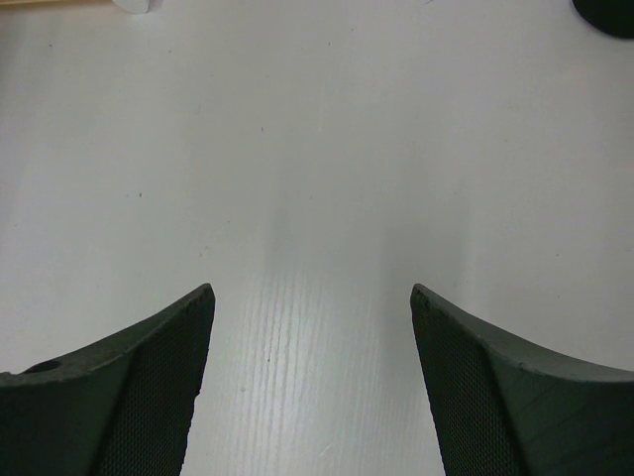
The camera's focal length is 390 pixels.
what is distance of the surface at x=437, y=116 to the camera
Approx. 27.6 centimeters.
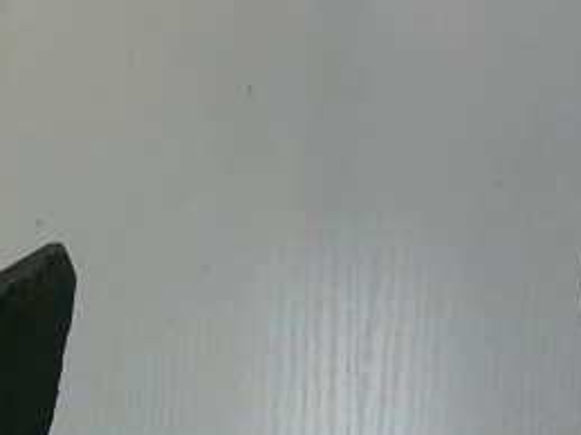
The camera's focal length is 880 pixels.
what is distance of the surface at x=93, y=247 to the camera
Approx. 39.5 centimeters.
